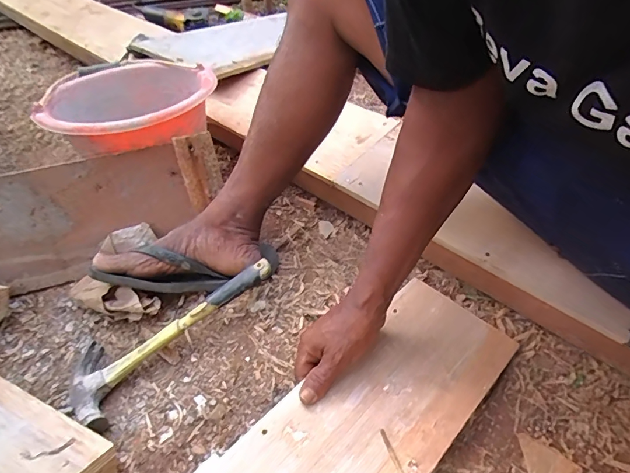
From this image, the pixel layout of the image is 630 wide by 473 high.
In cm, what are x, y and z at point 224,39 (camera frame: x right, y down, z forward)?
(-25.9, -57.0, 122.3)

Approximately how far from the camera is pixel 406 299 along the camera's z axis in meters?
0.557

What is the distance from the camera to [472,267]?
0.562 meters

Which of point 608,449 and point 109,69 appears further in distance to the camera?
point 109,69

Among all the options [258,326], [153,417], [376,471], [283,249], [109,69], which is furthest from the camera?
[109,69]

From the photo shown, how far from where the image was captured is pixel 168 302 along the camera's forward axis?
0.624m

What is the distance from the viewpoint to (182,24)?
1483 mm

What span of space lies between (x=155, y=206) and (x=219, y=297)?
225 millimetres

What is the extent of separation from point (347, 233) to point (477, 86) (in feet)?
1.241

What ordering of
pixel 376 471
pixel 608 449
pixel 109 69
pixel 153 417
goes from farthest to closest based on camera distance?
pixel 109 69
pixel 153 417
pixel 608 449
pixel 376 471

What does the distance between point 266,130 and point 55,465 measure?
443mm

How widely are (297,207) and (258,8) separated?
3.815 ft

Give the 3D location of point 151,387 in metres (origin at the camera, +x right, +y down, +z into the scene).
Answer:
(-0.209, 0.194, 0.546)

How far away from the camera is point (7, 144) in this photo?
1.121m

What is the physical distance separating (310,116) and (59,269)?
0.472 m

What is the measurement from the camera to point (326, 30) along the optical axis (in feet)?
1.671

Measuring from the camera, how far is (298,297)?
24.23 inches

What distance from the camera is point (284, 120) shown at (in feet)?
1.834

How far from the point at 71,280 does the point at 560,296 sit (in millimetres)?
716

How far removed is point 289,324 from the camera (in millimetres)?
582

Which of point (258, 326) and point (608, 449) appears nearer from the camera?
point (608, 449)

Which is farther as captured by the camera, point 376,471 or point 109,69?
point 109,69

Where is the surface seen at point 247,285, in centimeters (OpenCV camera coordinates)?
(-9.2, 6.7, 58.0)
